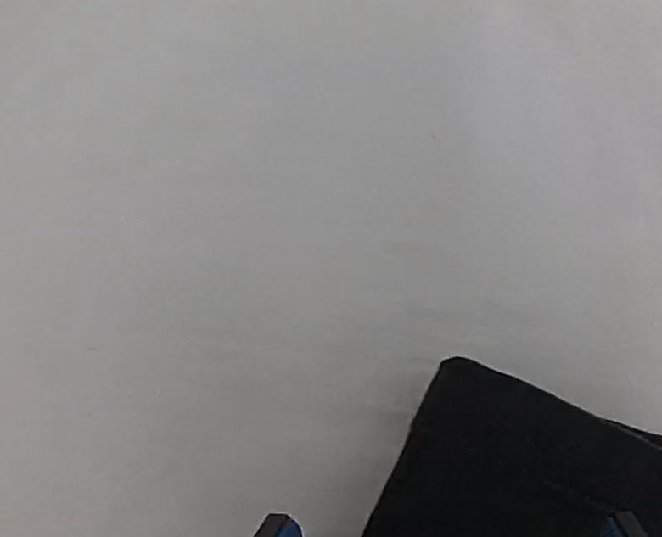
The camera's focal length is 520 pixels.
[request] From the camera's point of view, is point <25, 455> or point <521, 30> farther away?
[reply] point <521, 30>
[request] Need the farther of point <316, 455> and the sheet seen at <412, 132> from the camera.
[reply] sheet seen at <412, 132>
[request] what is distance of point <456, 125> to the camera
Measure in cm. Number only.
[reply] 17.8
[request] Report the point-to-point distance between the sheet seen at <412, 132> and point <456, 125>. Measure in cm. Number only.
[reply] 1.6
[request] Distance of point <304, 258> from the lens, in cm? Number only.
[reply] 16.8
